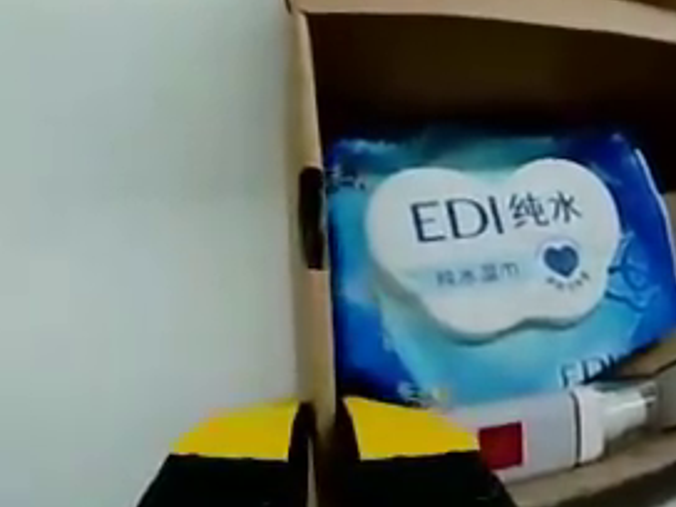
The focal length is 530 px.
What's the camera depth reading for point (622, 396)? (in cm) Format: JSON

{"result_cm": 16.6}

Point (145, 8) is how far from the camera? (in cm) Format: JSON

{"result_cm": 27.5}

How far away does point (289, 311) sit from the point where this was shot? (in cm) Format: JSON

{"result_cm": 21.2}

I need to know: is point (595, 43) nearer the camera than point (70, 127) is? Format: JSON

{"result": true}

